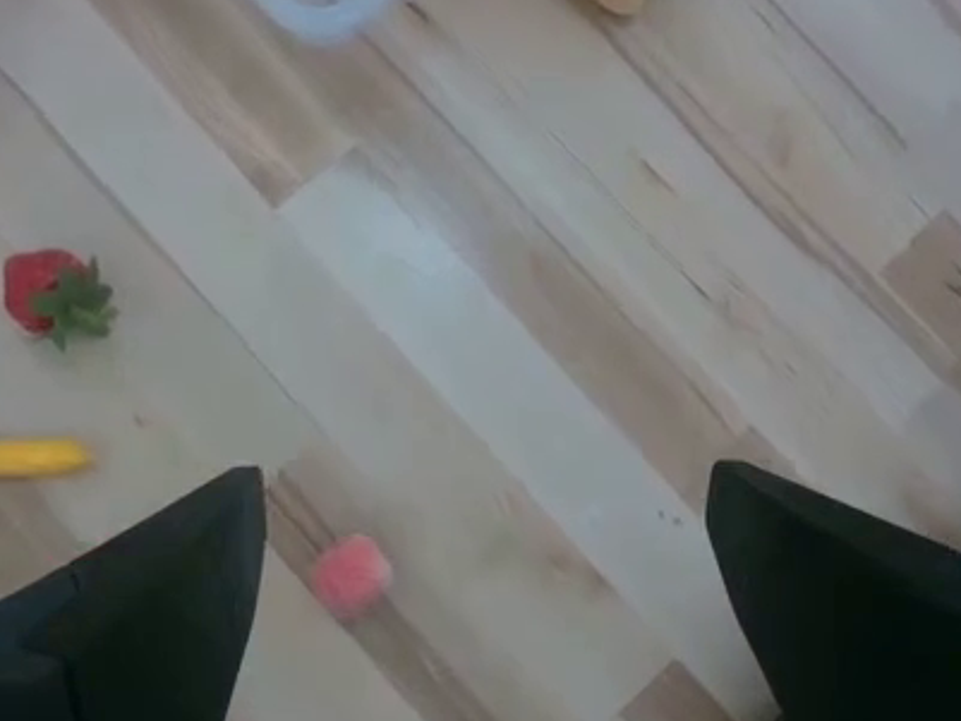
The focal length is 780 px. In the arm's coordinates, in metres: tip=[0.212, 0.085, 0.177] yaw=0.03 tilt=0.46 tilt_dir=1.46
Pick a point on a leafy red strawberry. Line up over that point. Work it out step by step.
Leafy red strawberry: pixel (58, 295)
Going straight down, the gripper lands at: (407, 455)
Offset right in the picture ≈ -0.125 m
Offset up in the picture ≈ 0.056 m
Picture right, in the arm's axes = (cos(yaw), sin(yaw)) = (cos(0.03), sin(0.03)) = (1.000, 0.030)
Picture up, in the arm's axes = (-sin(yaw), cos(yaw)) = (-0.030, 1.000)
Move = offset right * picture right + offset up * picture up = -0.125 * (1.000, 0.030) + 0.056 * (-0.030, 1.000) = (-0.127, 0.052) m
Target = tip + move = (0.212, 0.085) + (-0.127, 0.052) = (0.085, 0.137) m
Length of the move = sqrt((-0.127)^2 + 0.052^2) = 0.137 m
Lined up to begin with (within 0.02 m)? 0.137 >= 0.02, so no
